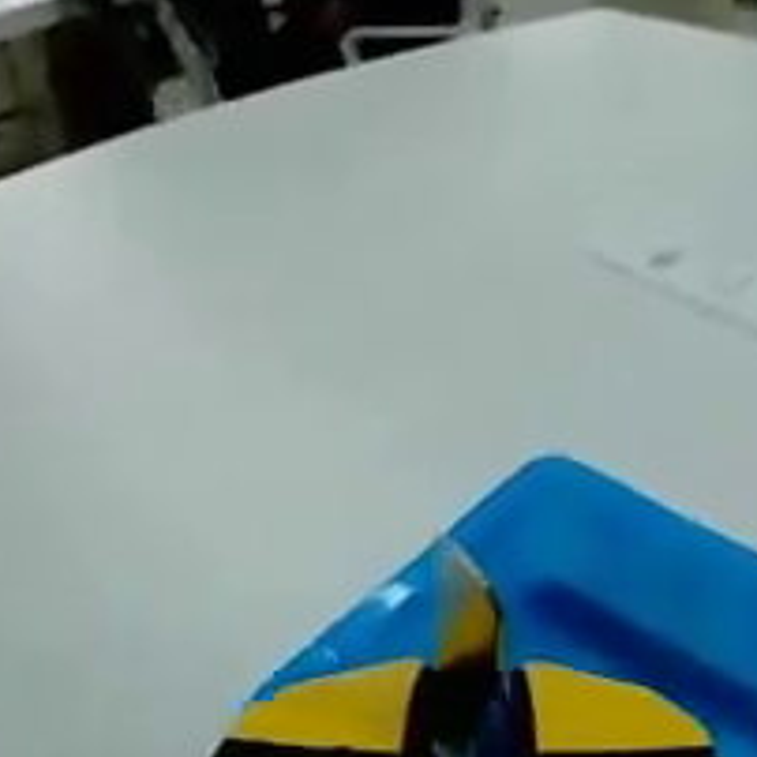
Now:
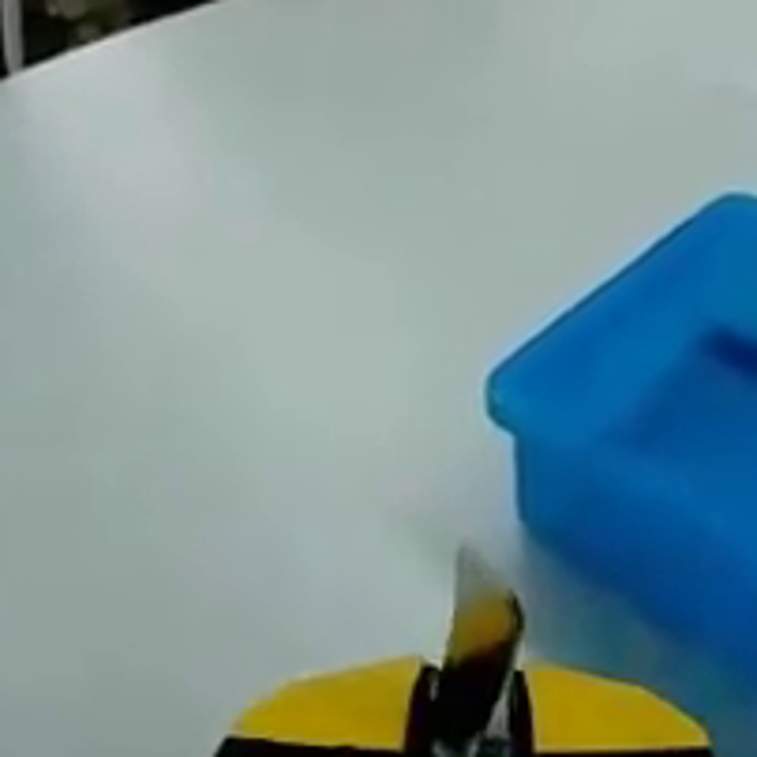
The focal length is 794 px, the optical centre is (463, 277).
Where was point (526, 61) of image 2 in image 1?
[398, 232]
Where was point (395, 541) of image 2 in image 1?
out of view
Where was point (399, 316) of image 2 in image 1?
[232, 552]
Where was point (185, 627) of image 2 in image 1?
out of view
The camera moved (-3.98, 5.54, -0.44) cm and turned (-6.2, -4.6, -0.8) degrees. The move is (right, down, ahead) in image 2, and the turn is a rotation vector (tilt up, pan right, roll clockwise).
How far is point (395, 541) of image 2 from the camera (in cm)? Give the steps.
In image 1: out of view, so can't triangulate
Depth by eye ≈ 20.9 cm
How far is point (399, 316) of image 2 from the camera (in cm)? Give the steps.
In image 1: (232, 552)
Lens distortion: too large to triangulate
Depth by eye ≈ 28.8 cm
